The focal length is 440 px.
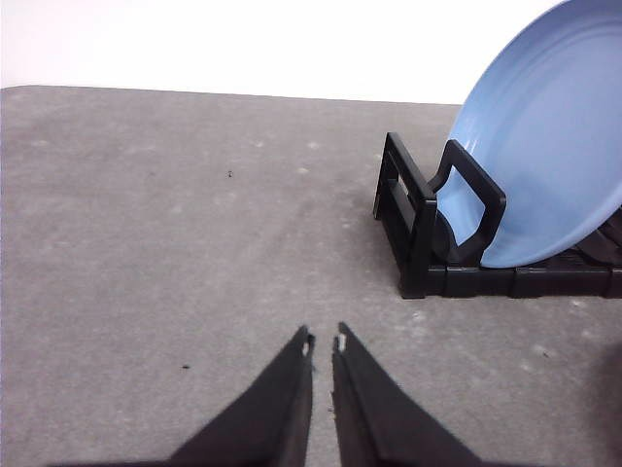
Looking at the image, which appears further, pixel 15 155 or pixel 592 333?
pixel 15 155

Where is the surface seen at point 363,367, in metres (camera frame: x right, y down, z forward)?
(0.009, 0.030, 0.099)

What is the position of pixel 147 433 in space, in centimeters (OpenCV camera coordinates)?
(-8.6, 9.8, 21.7)

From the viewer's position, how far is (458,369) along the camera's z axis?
0.873 feet

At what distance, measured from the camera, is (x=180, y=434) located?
217 millimetres

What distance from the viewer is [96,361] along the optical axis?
25.1cm

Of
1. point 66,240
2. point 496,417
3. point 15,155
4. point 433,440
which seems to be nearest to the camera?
point 433,440

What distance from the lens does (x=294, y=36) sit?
66.3 cm

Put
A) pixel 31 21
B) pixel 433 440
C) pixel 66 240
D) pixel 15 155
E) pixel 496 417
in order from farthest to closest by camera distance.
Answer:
pixel 31 21 → pixel 15 155 → pixel 66 240 → pixel 496 417 → pixel 433 440

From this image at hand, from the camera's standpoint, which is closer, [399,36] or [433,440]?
[433,440]

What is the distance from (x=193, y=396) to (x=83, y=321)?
9.5cm

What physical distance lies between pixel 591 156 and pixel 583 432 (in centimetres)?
16.5

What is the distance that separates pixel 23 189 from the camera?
0.406m

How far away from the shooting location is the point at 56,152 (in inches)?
18.78

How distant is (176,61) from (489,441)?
2.151 feet

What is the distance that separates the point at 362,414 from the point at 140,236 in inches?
12.50

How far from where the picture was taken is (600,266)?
0.331 m

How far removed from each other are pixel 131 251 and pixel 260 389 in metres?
0.284

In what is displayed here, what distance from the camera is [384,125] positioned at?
62.9 centimetres

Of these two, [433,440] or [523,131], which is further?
[523,131]

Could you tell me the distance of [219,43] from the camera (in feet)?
2.173

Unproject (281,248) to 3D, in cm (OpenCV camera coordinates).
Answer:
(-3.4, 1.3, 35.8)

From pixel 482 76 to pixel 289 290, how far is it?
0.265 metres
